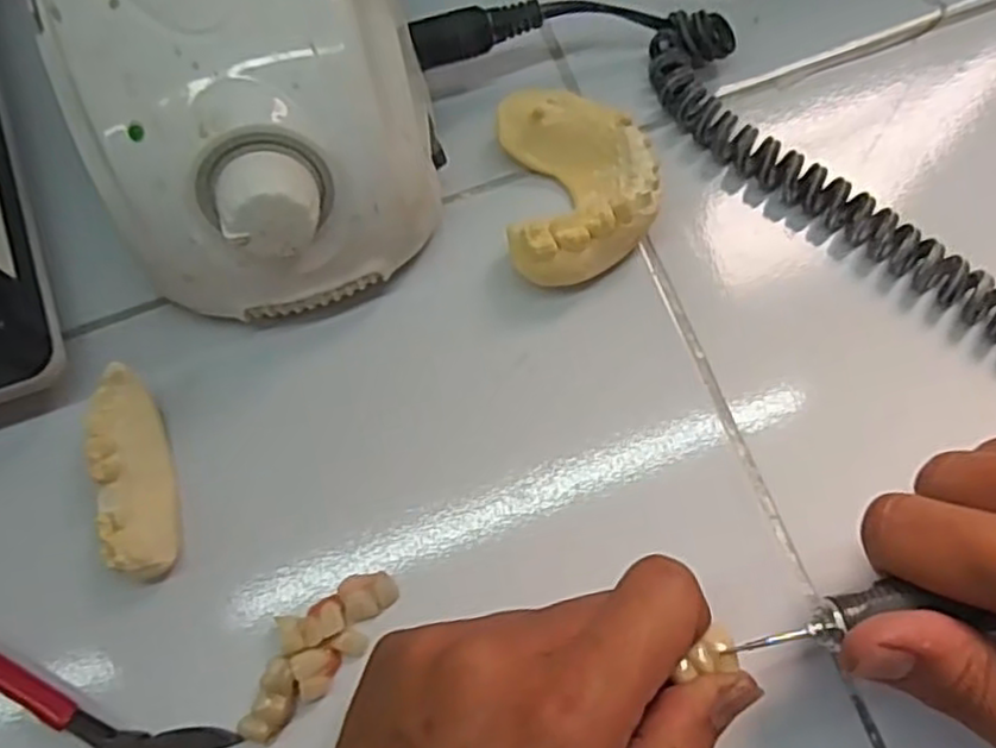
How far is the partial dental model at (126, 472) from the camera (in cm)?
27.0
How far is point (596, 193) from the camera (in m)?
0.28
